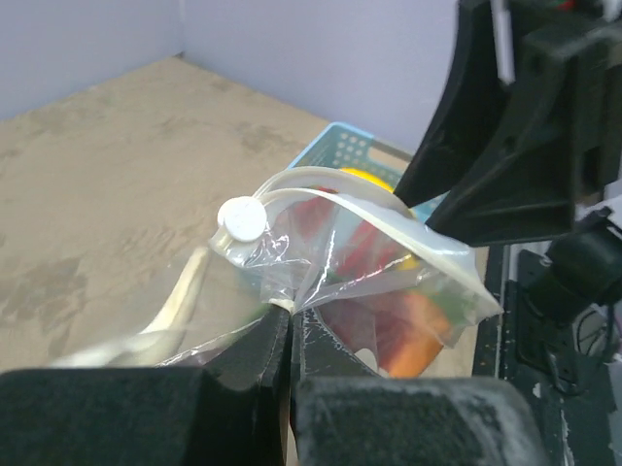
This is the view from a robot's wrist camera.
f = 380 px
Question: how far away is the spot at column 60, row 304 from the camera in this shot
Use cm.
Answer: Approximately 36.4 centimetres.

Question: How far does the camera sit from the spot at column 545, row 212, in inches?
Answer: I'd estimate 6.9 inches.

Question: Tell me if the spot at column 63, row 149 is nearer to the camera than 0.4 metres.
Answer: no

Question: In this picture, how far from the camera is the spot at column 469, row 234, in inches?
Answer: Estimated at 7.4 inches.

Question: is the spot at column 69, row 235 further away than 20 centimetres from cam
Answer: yes

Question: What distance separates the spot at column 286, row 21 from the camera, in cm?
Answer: Around 69.4 centimetres.

